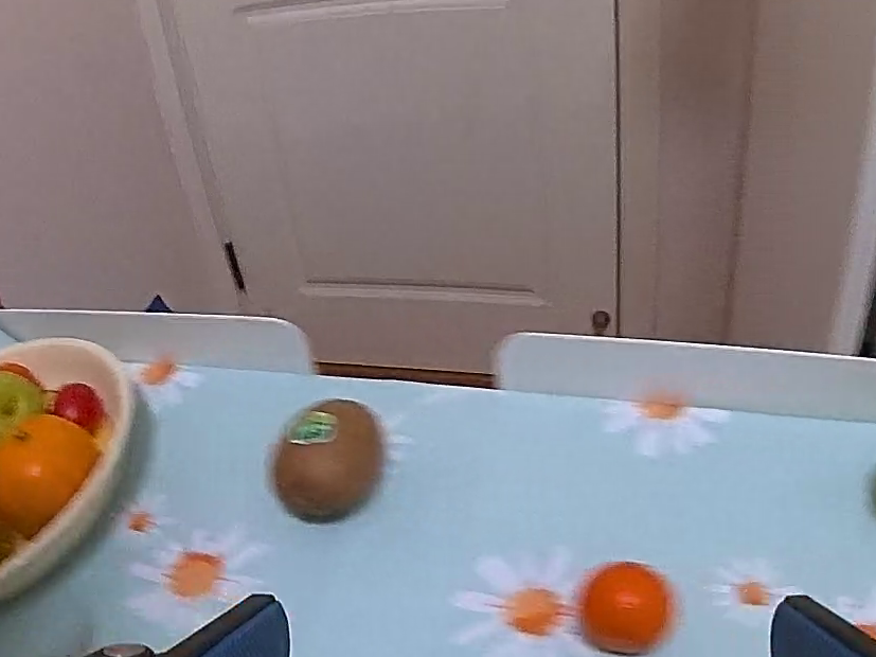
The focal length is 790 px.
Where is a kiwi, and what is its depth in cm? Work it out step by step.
Position in the image: (329, 456)
Opposite edges: (271, 460), (383, 460)
Span in the image = 383 - 271 = 112 px
Physical span ≈ 5.1 cm
Depth = focal length * physical span / span in the image = 790 * 5.1 / 112 = 36.0 cm
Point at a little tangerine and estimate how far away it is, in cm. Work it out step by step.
Position in the image: (623, 599)
Opposite edges: (578, 607), (674, 607)
Span in the image = 674 - 578 = 96 px
Physical span ≈ 3.5 cm
Depth = focal length * physical span / span in the image = 790 * 3.5 / 96 = 28.8 cm
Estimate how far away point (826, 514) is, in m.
0.340
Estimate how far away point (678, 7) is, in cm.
103.6
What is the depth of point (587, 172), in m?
1.257
